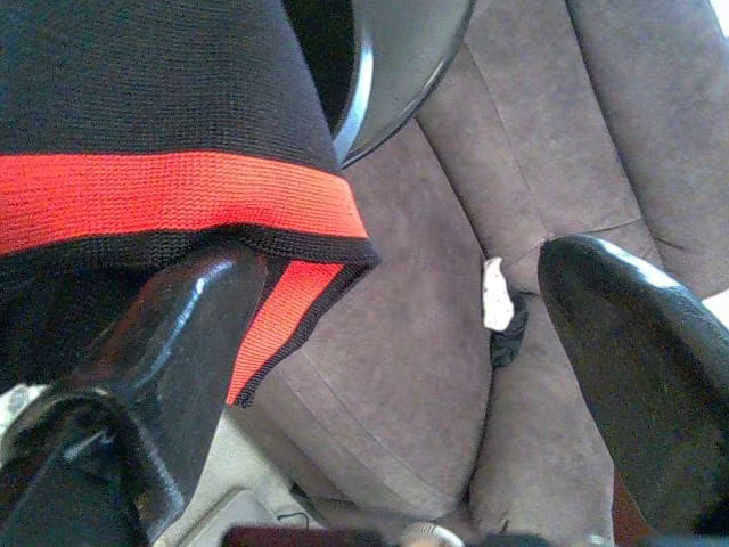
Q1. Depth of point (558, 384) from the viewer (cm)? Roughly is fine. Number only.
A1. 80

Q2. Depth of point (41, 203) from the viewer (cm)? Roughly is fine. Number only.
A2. 8

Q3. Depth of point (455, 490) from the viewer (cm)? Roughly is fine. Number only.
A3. 68

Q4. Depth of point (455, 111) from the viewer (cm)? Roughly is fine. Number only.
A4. 80

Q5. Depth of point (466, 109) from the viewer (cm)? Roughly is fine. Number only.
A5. 79

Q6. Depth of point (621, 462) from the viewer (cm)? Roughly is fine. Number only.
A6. 8

